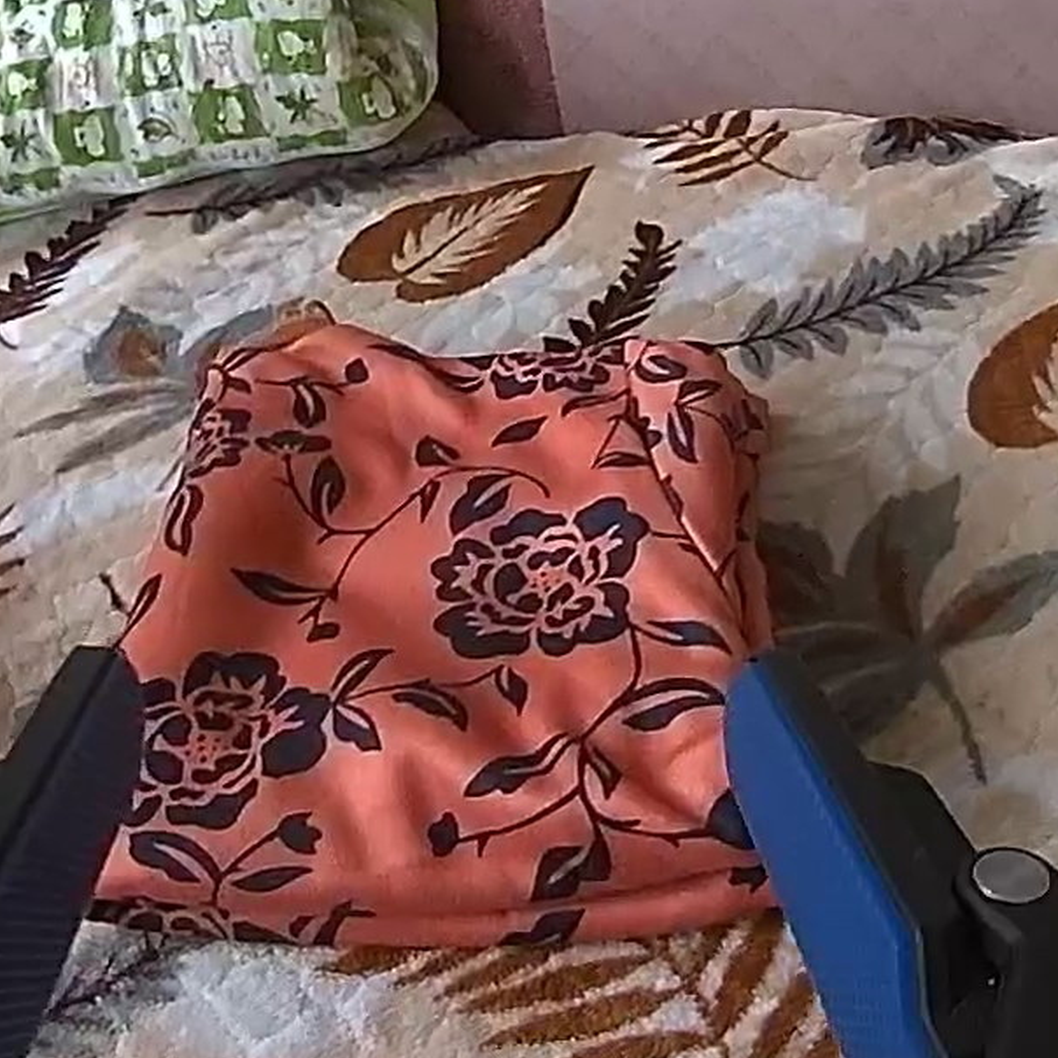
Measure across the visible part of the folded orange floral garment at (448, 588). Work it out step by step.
True span ~ 21.5 cm
Edge pixels: (135, 592), (766, 584)
Span in pixels = sqrt((766 - 135)**2 + (592 - 584)**2) = 631 px
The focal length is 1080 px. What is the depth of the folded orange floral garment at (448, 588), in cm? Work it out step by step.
Depth = focal length * true span / span in pixels = 1080 * 21.5 / 631 = 36.8 cm
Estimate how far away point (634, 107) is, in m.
0.74
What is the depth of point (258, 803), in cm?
29.6
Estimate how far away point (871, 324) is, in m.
0.51
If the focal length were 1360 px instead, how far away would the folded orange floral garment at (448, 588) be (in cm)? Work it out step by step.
Depth = focal length * true span / span in pixels = 1360 * 21.5 / 631 = 46.3 cm
